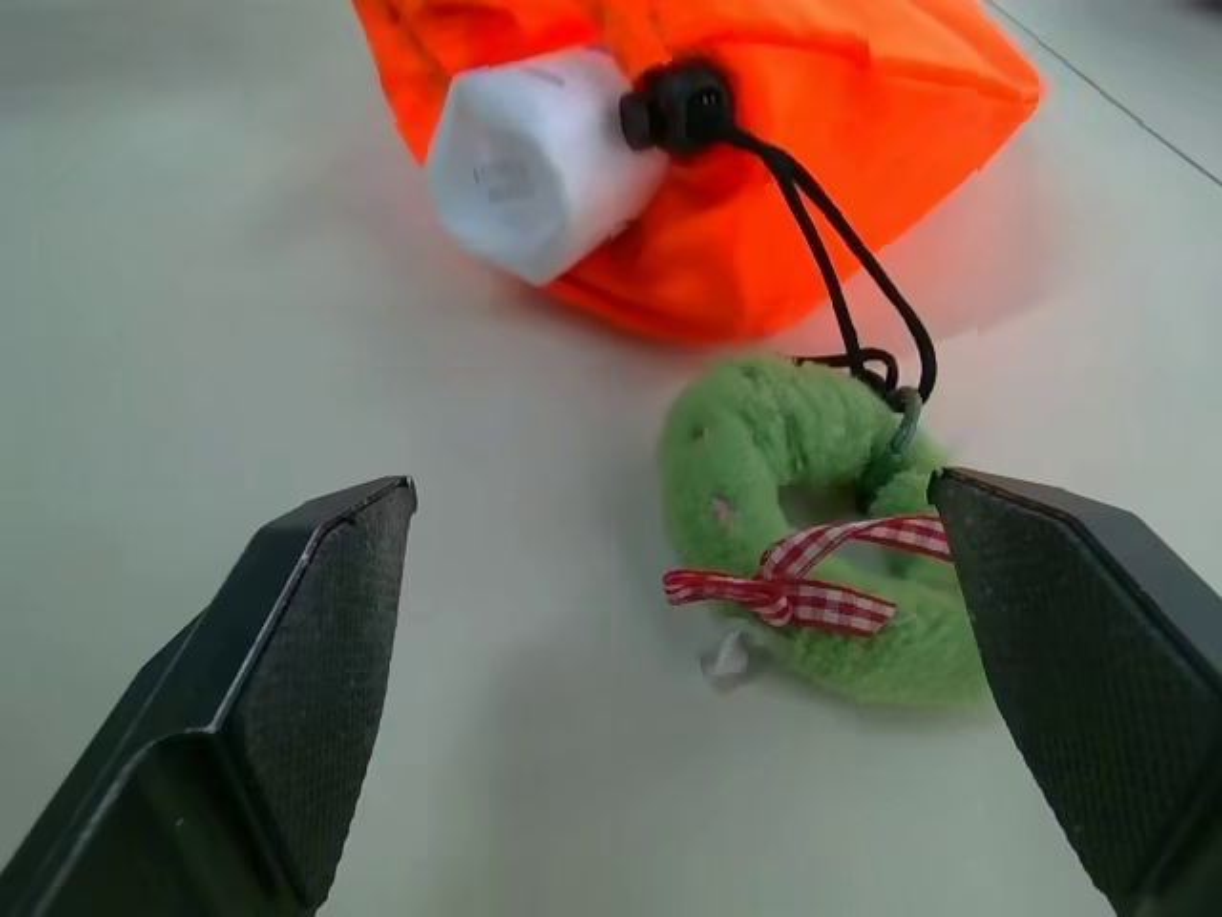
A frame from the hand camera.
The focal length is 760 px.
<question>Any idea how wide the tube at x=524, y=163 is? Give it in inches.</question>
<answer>I'd say 1.7 in.</answer>
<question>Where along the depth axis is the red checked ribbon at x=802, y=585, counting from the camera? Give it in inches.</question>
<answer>Depth: 4.9 in.</answer>
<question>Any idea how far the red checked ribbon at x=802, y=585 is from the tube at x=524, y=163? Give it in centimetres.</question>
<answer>Close to 9.3 cm.</answer>
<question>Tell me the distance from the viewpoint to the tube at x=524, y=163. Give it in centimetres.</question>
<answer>About 14.5 cm from the camera.</answer>
